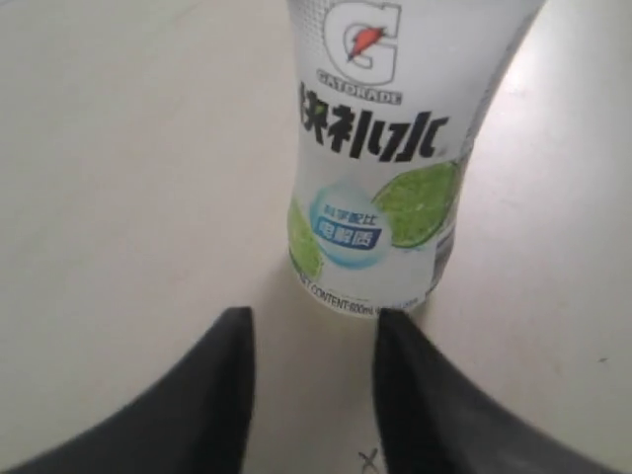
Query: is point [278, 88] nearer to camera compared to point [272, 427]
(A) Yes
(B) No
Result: (B)
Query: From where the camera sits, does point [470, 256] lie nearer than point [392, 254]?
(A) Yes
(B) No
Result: (B)
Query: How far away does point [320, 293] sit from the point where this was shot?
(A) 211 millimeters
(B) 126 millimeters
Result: (A)
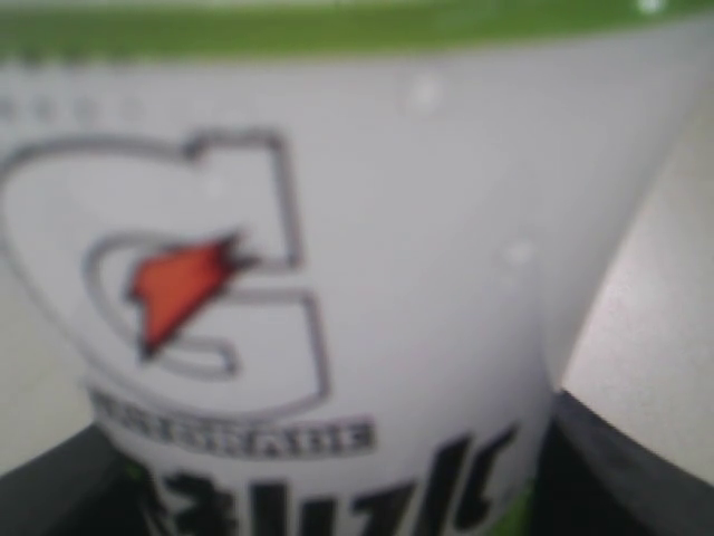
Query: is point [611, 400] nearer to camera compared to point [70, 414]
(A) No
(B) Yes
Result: (B)
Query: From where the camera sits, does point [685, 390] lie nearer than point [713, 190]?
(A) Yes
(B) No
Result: (A)
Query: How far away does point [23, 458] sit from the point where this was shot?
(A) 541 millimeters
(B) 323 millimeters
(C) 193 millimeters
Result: (C)
